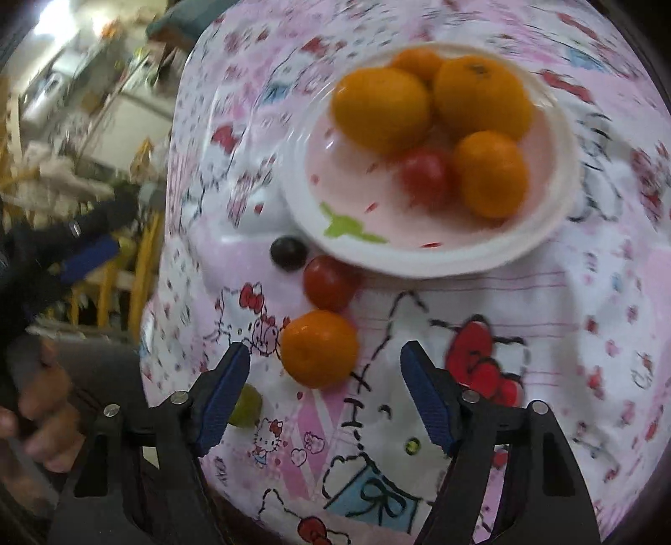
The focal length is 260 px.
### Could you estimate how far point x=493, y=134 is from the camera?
Roughly 9.0cm from the viewpoint.

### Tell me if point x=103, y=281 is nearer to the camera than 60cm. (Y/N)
N

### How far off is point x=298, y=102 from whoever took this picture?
Roughly 20.0cm from the viewpoint.

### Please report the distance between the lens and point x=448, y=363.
That's 11.4cm.

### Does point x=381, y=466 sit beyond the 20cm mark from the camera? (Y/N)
N

